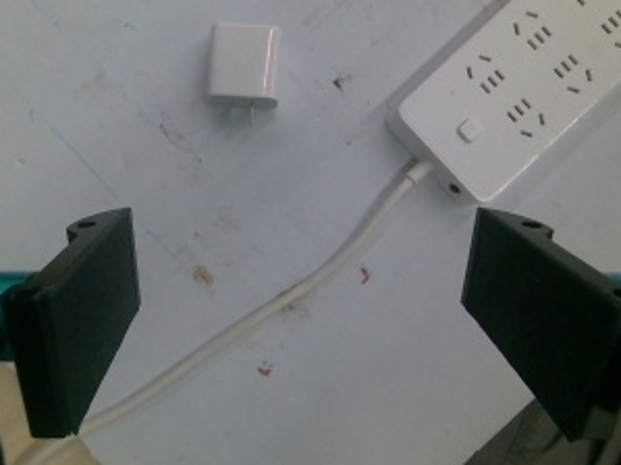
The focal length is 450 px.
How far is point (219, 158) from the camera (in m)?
0.318
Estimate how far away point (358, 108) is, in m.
0.318
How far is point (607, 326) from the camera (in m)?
0.069
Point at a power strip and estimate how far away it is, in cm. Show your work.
Location: (482, 115)
Endpoints: (501, 8), (591, 106)
Size in pixels = √((591 − 501)² + (106 − 8)²) = 133 px
Actual size ≈ 8.6 cm
Distance from the camera = focal length × actual size ÷ size in pixels = 450 × 8.6 ÷ 133 = 29.1 cm
